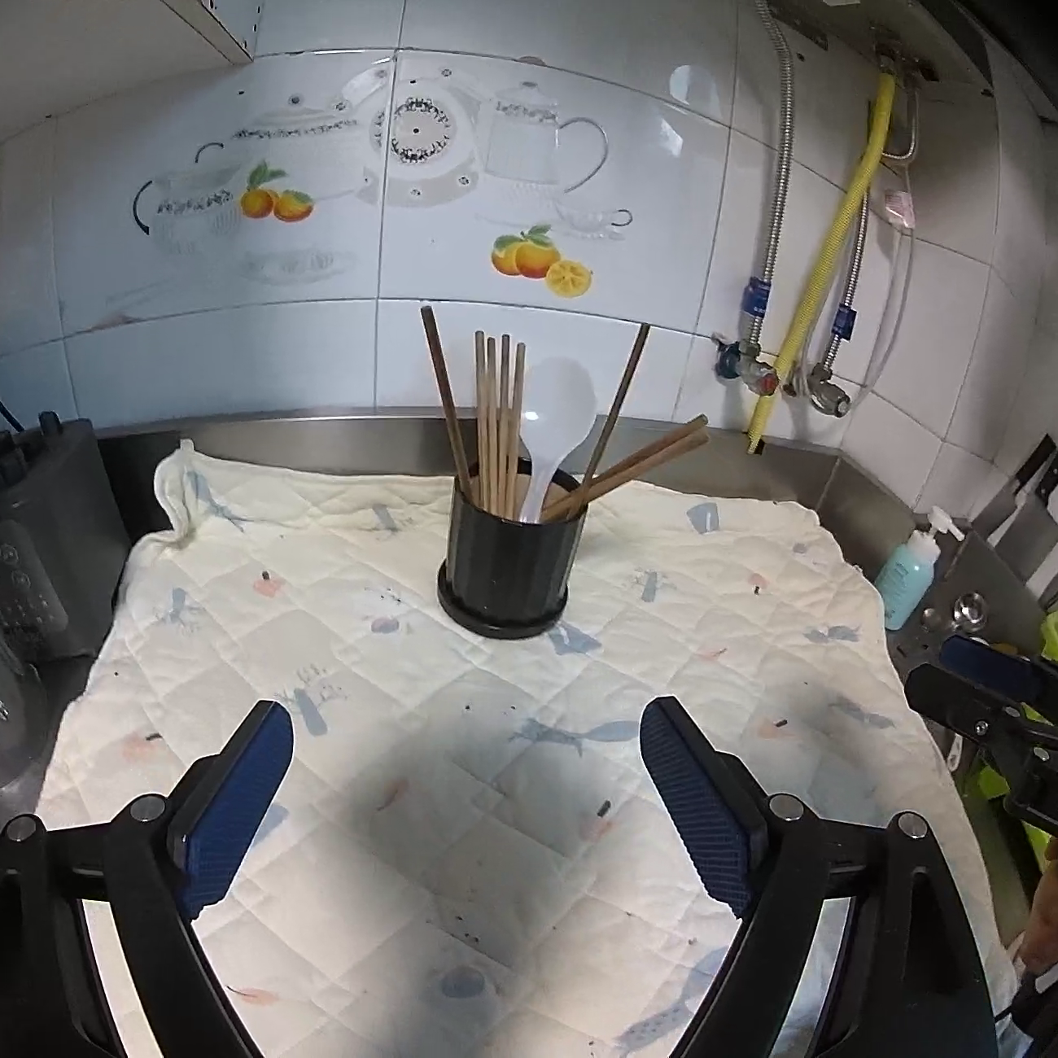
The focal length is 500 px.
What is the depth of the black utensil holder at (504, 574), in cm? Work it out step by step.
Real size: about 9.8 cm
Opposite edges: (446, 552), (568, 578)
Size in pixels = sqrt((568 - 446)^2 + (578 - 552)^2) = 125 px
Distance from the camera = focal length * real size / size in pixels = 500 * 9.8 / 125 = 39.2 cm
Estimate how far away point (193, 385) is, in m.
0.419
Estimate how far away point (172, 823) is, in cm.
6.6
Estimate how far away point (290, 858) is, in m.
0.245
